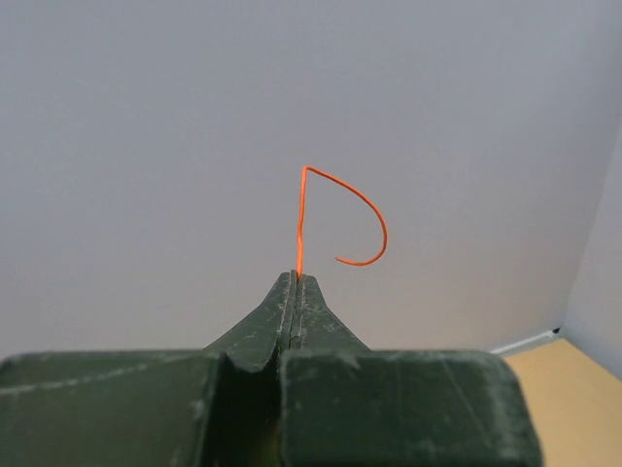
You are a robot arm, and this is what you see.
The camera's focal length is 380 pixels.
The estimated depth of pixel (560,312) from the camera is 94.7 cm.
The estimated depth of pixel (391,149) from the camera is 59.7 cm.
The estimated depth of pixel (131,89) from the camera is 44.7 cm.
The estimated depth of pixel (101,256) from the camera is 53.2 cm.
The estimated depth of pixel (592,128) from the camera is 70.4 cm.
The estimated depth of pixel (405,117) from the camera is 57.9 cm.
